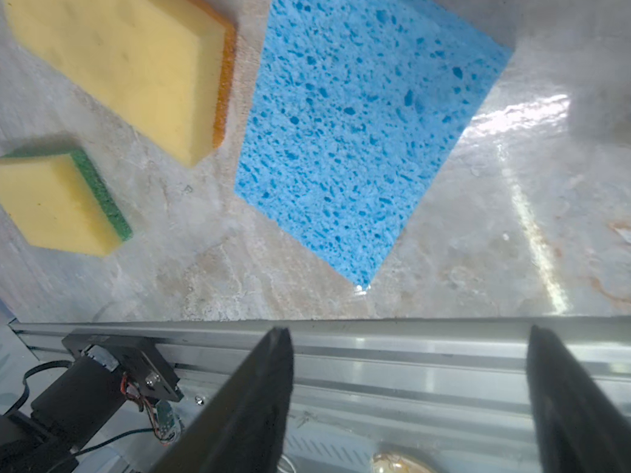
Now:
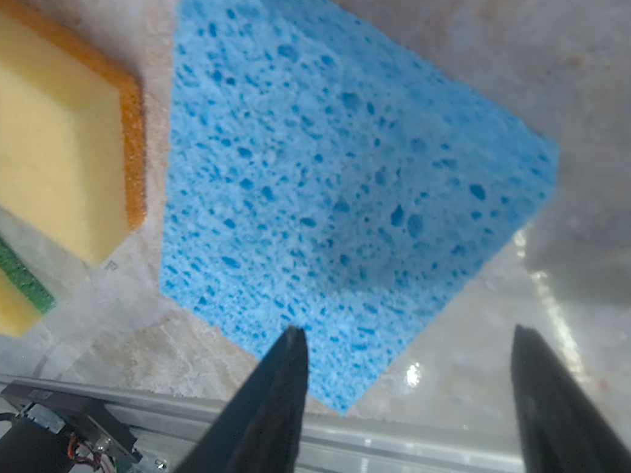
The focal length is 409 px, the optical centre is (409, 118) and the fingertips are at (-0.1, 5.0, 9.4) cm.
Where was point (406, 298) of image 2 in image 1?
[413, 165]
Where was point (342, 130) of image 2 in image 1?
[375, 38]
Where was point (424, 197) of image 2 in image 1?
[425, 81]
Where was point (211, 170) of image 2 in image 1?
[286, 77]
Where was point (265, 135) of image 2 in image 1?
[326, 46]
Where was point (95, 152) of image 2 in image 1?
[206, 71]
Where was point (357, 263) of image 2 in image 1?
[381, 141]
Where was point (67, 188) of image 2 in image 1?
[184, 97]
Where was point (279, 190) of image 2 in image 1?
[331, 88]
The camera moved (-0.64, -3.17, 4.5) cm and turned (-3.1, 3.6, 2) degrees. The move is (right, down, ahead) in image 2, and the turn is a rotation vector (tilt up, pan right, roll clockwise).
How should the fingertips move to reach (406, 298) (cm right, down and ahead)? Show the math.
In image 1: (413, 165)
Lens distortion: small
Without the rotation = (413, 165) rotated by (3.1, -3.6, -2) degrees = (389, 143)
Shift in y = 143 - 298 = -155 px
Pixels from centre = 143 - 118 = 25 px
Depth = (focal length * move down - pixels from centre * move ahead) / shift = (409 * (-3.17) - 25 * 4.5) / (-155) = (-1296.53 - 112.5) / (-155) = -1409.03 / (-155) = 9.1 cm
Right of the camera: about -0.1 cm
Down from the camera: about 3.7 cm
Offset = (right, down, depth) - fingertips = (-0.1, 3.7, 9.1) - (-0.1, 5.0, 9.4) = (0.0, -1.3, -0.3) cm
Between the fingers? maybe
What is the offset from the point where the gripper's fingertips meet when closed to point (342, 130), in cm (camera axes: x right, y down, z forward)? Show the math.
In image 1: (375, 38)
Lens distortion: small
Without the rotation = (375, 38) rotated by (3.1, -3.6, -2) degrees = (345, 16)
Shift in y = 16 - 130 = -114 px
Pixels from centre = 16 - 118 = -102 px
Depth = (focal length * move down - pixels from centre * move ahead) / shift = (409 * (-3.17) - (-102) * 4.5) / (-114) = (-1296.53 - (-459)) / (-114) = -837.53 / (-114) = 7.3 cm
Right of the camera = (x - centre x) * depth / focal length = (342 - 409) * 7.3 / 409 = -1.2 cm
Down from the camera = (y - centre y) * depth / focal length = (130 - 118) * 7.3 / 409 = 0.2 cm
Offset = (right, down, depth) - fingertips = (-1.2, 0.2, 7.3) - (-0.1, 5.0, 9.4) = (-1.1, -4.8, -2.1) cm
Between the fingers? no
